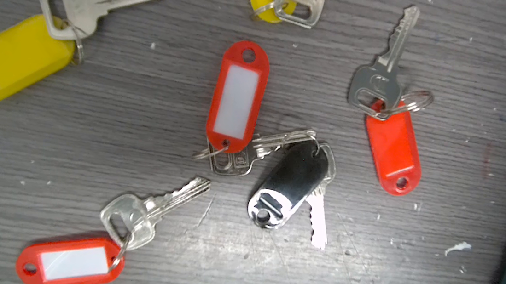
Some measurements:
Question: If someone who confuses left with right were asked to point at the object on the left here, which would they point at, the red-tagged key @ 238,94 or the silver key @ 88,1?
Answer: The red-tagged key

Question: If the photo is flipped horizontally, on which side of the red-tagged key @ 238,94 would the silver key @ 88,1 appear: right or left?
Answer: Right

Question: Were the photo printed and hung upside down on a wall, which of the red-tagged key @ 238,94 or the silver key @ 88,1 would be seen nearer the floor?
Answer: The silver key

